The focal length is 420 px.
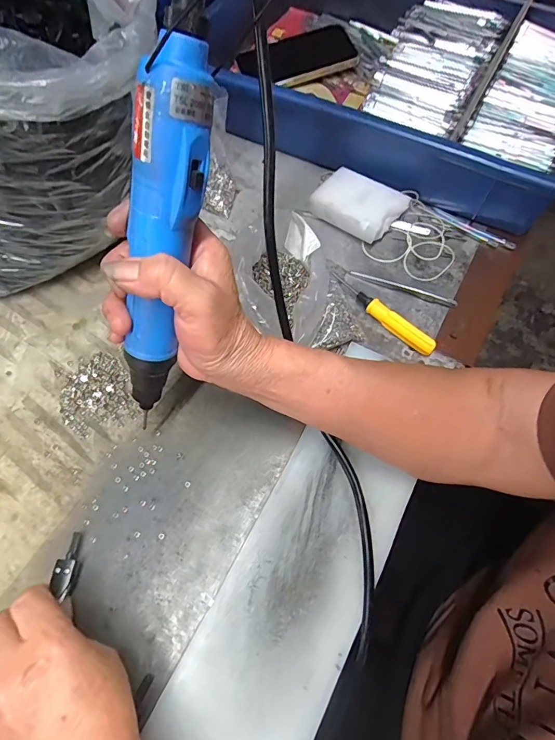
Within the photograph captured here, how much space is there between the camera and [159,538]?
307 mm

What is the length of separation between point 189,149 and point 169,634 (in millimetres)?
297

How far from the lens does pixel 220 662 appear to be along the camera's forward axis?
0.267 metres

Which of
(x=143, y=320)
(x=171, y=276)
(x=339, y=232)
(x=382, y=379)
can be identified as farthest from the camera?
(x=339, y=232)

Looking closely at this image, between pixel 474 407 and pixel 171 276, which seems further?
pixel 474 407

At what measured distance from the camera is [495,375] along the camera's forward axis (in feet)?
0.938

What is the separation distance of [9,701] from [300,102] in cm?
48.1

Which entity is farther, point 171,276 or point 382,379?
point 382,379

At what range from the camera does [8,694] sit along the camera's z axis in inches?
8.09

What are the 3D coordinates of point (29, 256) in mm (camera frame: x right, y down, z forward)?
(-204, -94, 343)

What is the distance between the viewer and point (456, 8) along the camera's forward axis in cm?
45.8

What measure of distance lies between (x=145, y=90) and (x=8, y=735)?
0.310 metres

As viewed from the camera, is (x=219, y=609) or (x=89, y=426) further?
(x=89, y=426)

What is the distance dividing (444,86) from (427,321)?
0.253 meters

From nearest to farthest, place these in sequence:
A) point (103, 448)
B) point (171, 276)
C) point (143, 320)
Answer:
point (171, 276) → point (143, 320) → point (103, 448)

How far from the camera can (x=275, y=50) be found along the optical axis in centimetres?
58.1

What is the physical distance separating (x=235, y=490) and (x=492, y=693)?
20.3 centimetres

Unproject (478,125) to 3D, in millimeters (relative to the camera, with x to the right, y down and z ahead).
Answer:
(196, -238, 404)

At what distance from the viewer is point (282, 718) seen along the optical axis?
25.3cm

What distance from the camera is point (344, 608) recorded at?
0.924 ft

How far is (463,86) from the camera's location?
429 millimetres

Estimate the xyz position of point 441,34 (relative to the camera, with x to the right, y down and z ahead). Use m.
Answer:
(0.181, -0.370, 0.458)

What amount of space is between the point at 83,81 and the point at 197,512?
0.289m
